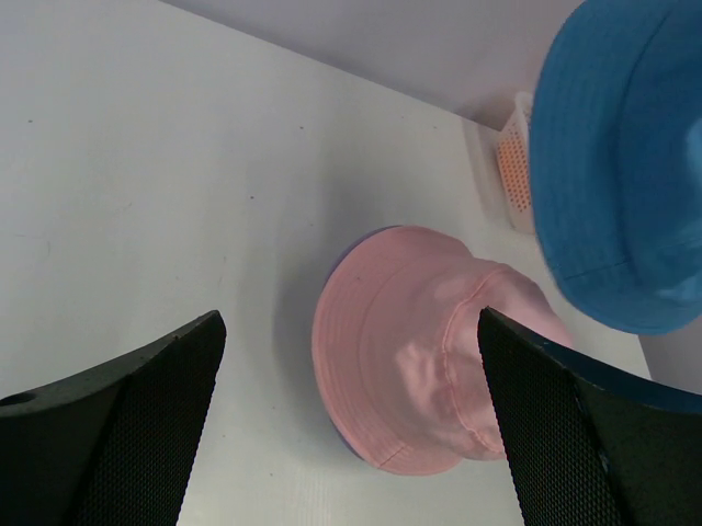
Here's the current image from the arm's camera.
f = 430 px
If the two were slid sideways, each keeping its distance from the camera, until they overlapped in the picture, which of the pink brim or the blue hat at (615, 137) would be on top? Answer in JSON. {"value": "the blue hat"}
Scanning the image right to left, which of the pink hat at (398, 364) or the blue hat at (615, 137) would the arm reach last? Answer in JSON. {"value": "the pink hat"}
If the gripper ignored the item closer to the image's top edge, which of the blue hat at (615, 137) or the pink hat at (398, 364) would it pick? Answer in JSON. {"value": "the pink hat"}
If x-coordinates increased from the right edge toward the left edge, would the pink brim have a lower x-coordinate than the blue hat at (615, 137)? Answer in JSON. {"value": "no"}
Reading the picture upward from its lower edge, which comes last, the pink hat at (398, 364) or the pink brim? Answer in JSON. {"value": "the pink brim"}
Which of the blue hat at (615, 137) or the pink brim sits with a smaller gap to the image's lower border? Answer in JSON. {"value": "the pink brim"}
